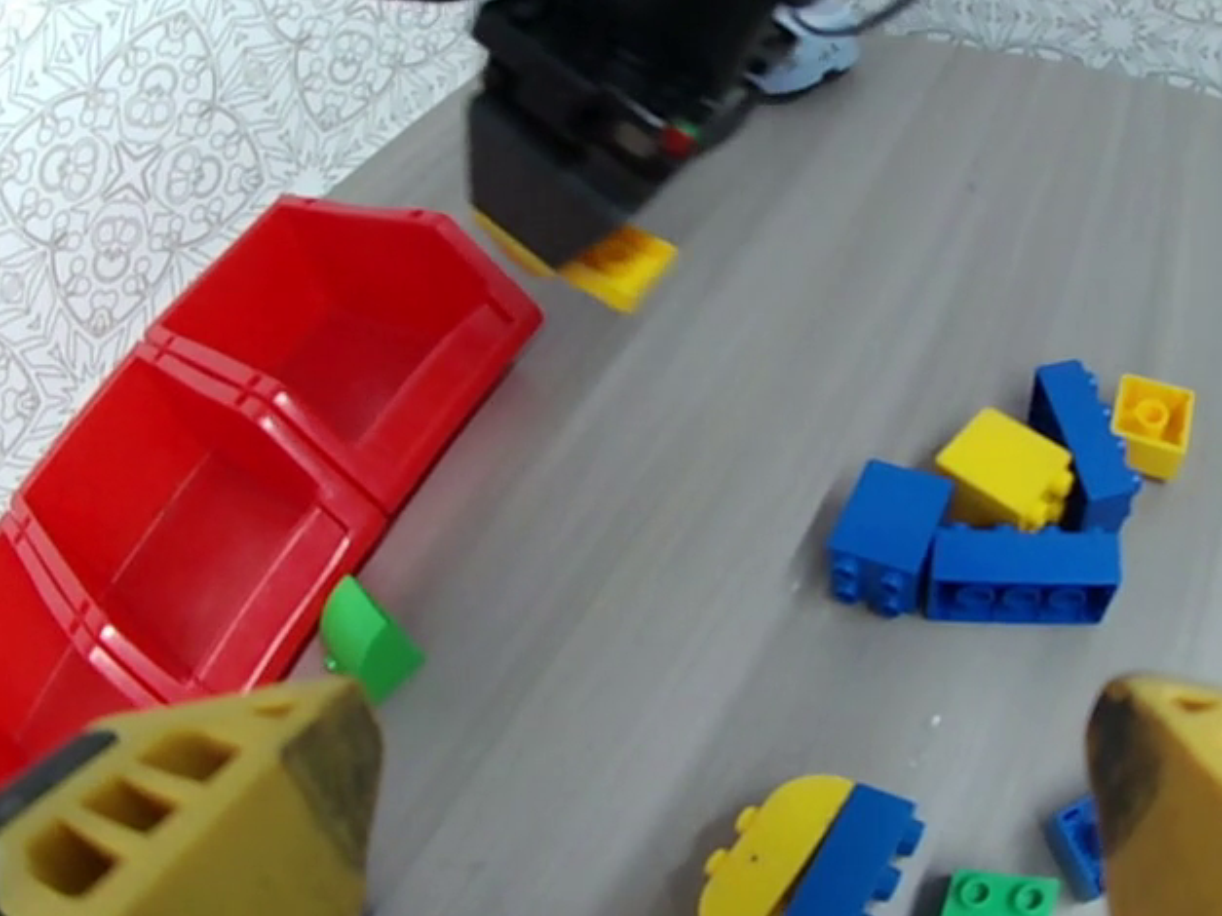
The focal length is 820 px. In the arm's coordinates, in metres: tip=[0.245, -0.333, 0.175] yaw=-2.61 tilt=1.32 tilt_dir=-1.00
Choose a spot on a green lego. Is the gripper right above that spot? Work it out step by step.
Green lego: at (994, 915)
Spot straight below the gripper: (806, 894)
Error right in the picture: about 0.052 m
Error up in the picture: about -0.013 m
Picture right, in the arm's axes = (cos(yaw), sin(yaw)) = (cos(-2.61), sin(-2.61)) = (-0.862, -0.507)
Picture up, in the arm's axes = (-sin(yaw), cos(yaw)) = (0.507, -0.862)
Move = error right * picture right + error up * picture up = 0.052 * (-0.862, -0.507) + (-0.013) * (0.507, -0.862) = (-0.051, -0.015) m
Goal = tip + move = (0.245, -0.333) + (-0.051, -0.015) = (0.194, -0.348) m
Distance to move = sqrt((-0.051)^2 + (-0.015)^2) = 0.053 m
Lined up (within 0.02 m)? 0.053 >= 0.02, so no
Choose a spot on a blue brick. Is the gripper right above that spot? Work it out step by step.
Blue brick: at (876, 829)
Spot straight below the gripper: (806, 894)
Error right in the picture: about 0.020 m
Error up in the picture: about 0.018 m
Picture right, in the arm's axes = (cos(yaw), sin(yaw)) = (cos(-2.61), sin(-2.61)) = (-0.862, -0.507)
Picture up, in the arm's axes = (-sin(yaw), cos(yaw)) = (0.507, -0.862)
Move = error right * picture right + error up * picture up = 0.020 * (-0.862, -0.507) + 0.018 * (0.507, -0.862) = (-0.008, -0.026) m
Goal = tip + move = (0.245, -0.333) + (-0.008, -0.026) = (0.237, -0.359) m
Distance to move = sqrt((-0.008)^2 + (-0.026)^2) = 0.027 m
Lined up (within 0.02 m)? 0.027 >= 0.02, so no
